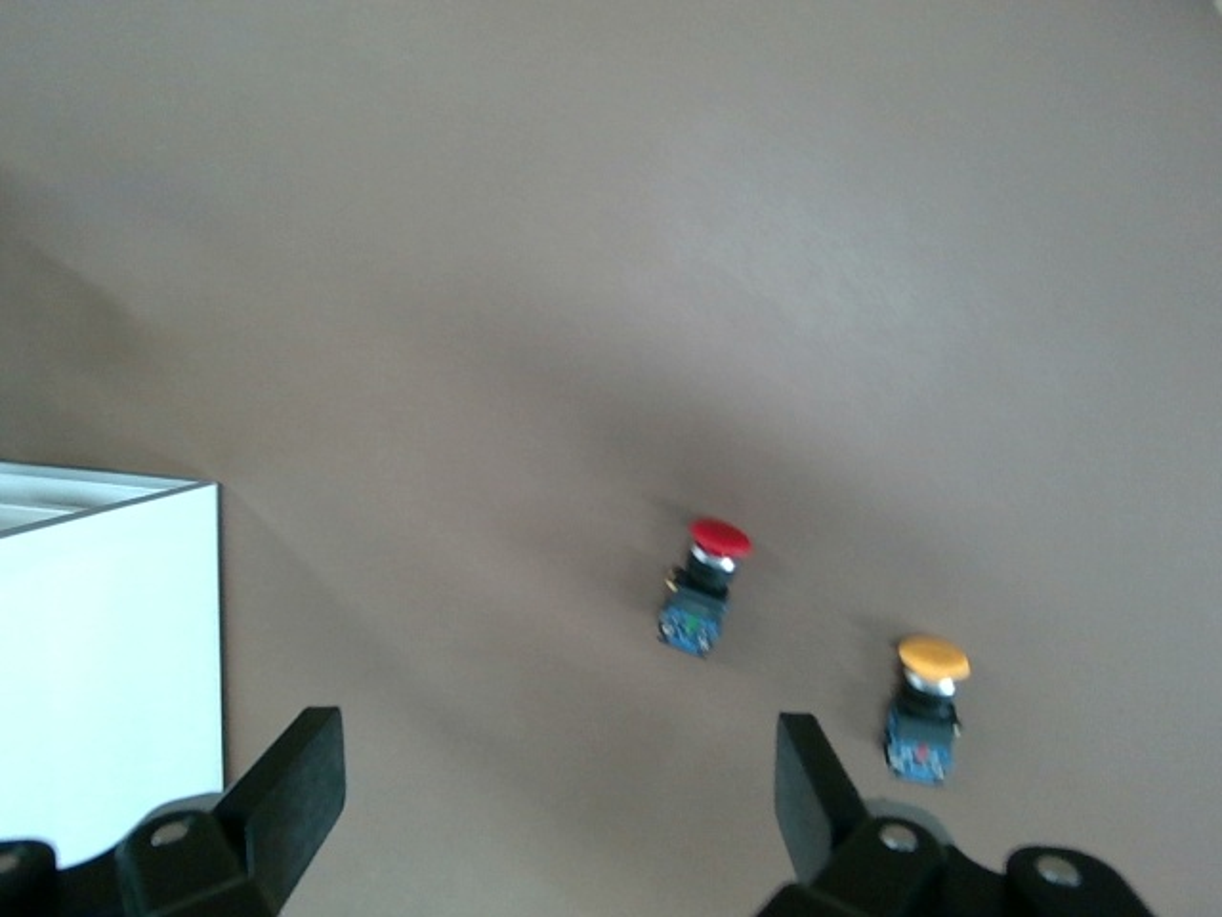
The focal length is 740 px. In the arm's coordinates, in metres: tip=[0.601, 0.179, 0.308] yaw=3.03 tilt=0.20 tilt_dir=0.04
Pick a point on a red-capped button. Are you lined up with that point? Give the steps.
Red-capped button: pixel (715, 535)
Going straight down, the gripper lands at: (691, 485)
Gap right in the picture ≈ 0.016 m
Gap up in the picture ≈ -0.026 m
Picture right, in the arm's axes = (cos(yaw), sin(yaw)) = (cos(3.03), sin(3.03)) = (-0.994, 0.111)
Picture up, in the arm's axes = (-sin(yaw), cos(yaw)) = (-0.111, -0.994)
Move = gap right × picture right + gap up × picture up = 0.016 × (-0.994, 0.111) + (-0.026) × (-0.111, -0.994) = (-0.013, 0.028) m
Goal = tip + move = (0.601, 0.179) + (-0.013, 0.028) = (0.588, 0.207) m
Length of the move = √((-0.013)² + 0.028²) = 0.031 m
Lined up (within 0.02 m)? 0.031 ≥ 0.02, so no
